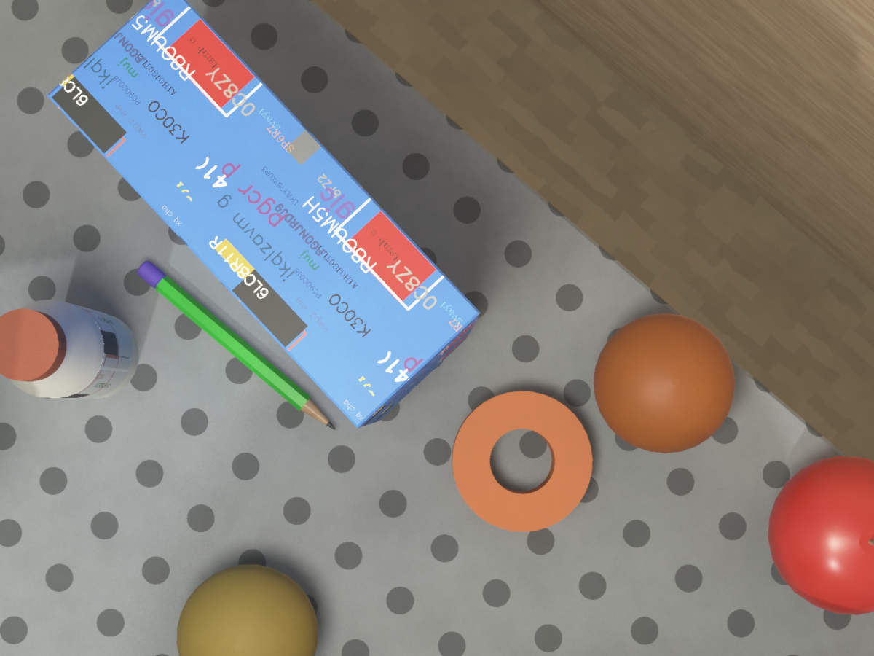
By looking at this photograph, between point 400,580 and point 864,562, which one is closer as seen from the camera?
point 864,562

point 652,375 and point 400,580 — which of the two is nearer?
point 652,375

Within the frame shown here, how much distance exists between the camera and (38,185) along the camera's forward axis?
707mm

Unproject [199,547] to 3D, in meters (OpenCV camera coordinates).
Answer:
(-0.119, 0.110, 0.698)

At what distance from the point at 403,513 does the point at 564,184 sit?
28.71 inches

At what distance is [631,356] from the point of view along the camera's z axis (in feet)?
2.117

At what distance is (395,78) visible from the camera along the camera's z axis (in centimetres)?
71.1

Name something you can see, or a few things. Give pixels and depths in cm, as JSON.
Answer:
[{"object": "bottle", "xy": [66, 350], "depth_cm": 59.3}]

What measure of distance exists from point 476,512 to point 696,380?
0.127 meters

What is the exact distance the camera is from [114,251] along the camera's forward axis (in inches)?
27.79

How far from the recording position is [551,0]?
133.1 cm

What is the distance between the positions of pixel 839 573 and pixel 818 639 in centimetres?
7.7

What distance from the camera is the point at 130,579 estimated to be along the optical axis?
697 millimetres

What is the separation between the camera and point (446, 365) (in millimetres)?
703

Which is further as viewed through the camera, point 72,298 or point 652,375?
point 72,298

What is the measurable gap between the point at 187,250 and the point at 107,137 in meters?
0.205

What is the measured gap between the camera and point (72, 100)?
19.83 inches

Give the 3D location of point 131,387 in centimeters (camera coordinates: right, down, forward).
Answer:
(-15.4, 3.0, 70.2)
